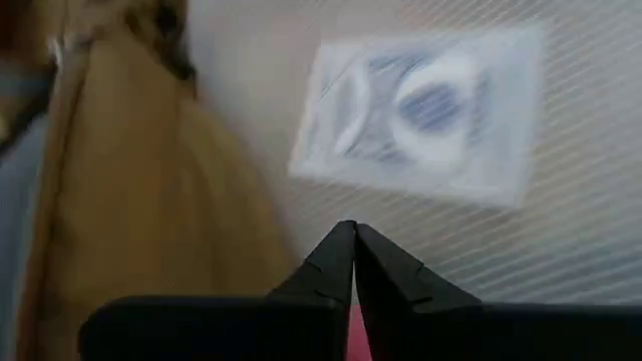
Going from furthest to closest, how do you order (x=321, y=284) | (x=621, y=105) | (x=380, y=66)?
(x=380, y=66), (x=621, y=105), (x=321, y=284)

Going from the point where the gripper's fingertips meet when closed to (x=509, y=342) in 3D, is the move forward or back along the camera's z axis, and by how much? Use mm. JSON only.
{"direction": "back", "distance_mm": 74}

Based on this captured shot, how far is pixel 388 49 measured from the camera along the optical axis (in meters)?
0.143

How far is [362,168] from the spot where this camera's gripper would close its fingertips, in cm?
3.7

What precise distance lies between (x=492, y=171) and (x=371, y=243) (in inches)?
2.22

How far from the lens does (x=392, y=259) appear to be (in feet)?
0.251

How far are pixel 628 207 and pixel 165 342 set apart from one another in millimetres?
122

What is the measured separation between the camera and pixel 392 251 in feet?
0.268

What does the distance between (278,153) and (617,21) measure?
0.138m

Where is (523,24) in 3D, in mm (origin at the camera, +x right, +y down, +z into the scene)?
(74, -59, 119)

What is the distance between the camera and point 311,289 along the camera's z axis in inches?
2.43

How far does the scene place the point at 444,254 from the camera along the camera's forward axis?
4.48 inches

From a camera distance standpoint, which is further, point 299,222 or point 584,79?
point 299,222

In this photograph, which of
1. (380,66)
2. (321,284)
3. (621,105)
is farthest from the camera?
(380,66)

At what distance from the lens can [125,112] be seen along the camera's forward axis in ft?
0.444

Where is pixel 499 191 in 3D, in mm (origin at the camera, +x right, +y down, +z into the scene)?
(60, 2, 110)

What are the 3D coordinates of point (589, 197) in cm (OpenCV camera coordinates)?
(8.2, 0.4, 9.9)

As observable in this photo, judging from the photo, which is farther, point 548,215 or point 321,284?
point 548,215

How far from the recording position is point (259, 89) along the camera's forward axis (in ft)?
0.584

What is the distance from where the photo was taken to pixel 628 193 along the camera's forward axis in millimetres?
94

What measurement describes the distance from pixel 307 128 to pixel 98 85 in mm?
90

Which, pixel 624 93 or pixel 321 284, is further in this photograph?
pixel 624 93

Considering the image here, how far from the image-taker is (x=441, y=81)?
0.422 ft

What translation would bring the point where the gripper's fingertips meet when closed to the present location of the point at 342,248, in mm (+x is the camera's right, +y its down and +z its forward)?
(-5, -3, -27)

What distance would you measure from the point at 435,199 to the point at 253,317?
9.8cm

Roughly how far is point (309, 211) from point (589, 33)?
12.2 cm

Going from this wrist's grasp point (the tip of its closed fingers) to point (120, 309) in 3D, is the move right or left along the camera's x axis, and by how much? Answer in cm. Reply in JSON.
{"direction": "left", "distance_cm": 3.2}
